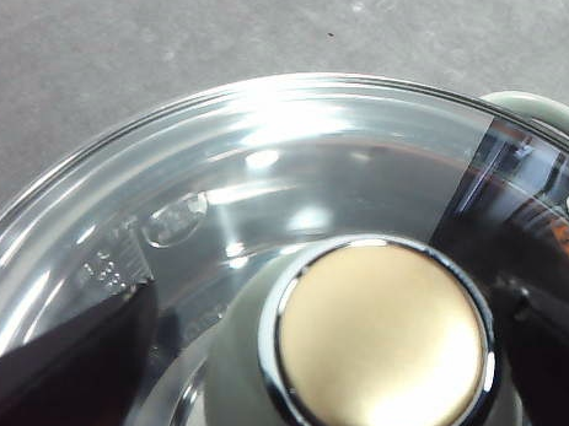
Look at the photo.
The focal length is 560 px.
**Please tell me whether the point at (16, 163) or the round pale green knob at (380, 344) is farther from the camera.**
The point at (16, 163)

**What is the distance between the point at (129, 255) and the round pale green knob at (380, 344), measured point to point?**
11.5cm

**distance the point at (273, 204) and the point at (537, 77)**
28.0cm

